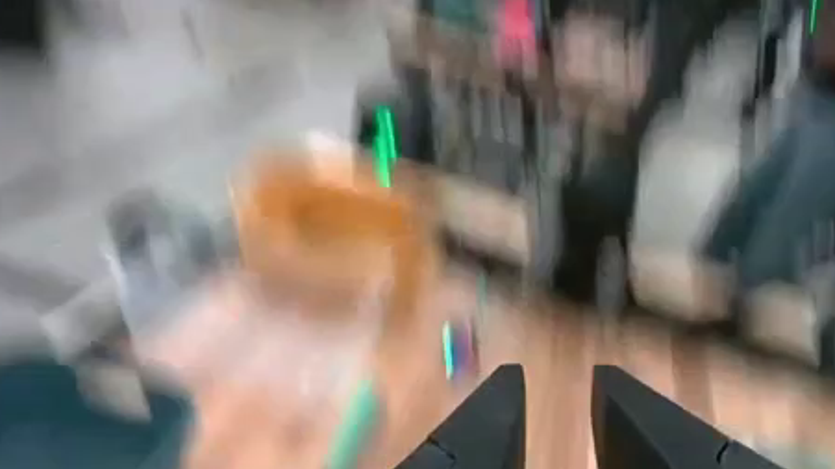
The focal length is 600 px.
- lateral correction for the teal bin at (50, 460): 31 cm to the left
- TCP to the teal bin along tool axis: 23 cm
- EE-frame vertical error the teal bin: 19 cm down
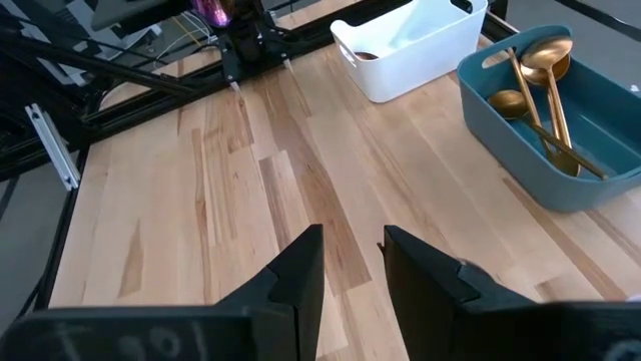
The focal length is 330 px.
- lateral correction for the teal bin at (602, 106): 29 cm to the right
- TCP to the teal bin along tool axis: 27 cm
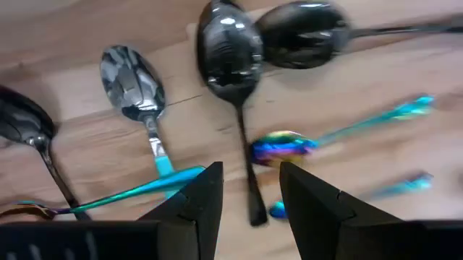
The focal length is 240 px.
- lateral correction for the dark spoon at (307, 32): 4 cm to the right
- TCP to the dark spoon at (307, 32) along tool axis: 8 cm
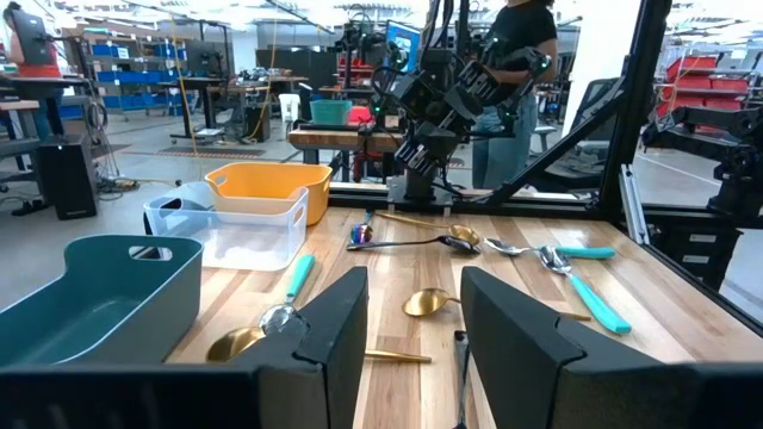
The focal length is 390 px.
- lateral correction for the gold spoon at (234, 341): 16 cm to the left
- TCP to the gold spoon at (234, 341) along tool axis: 21 cm
